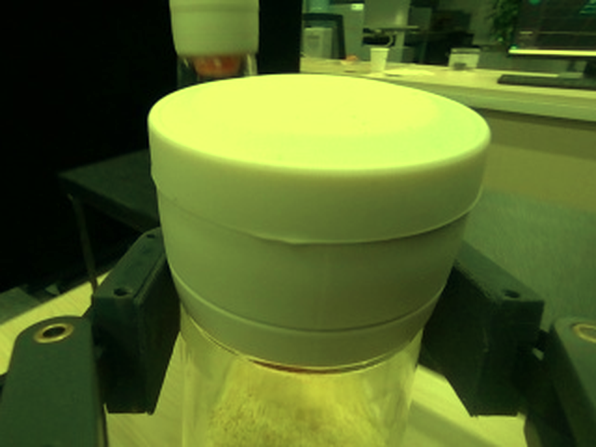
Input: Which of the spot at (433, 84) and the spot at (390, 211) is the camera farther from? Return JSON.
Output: {"answer": "spot at (433, 84)"}
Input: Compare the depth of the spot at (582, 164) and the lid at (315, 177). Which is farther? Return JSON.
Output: {"answer": "spot at (582, 164)"}
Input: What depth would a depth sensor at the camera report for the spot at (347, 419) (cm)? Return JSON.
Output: {"answer_cm": 7}
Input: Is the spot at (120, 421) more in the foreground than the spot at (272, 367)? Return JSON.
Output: {"answer": false}
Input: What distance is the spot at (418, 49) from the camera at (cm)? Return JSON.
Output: {"answer_cm": 491}
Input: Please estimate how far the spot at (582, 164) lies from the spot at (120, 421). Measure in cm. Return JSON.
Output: {"answer_cm": 145}
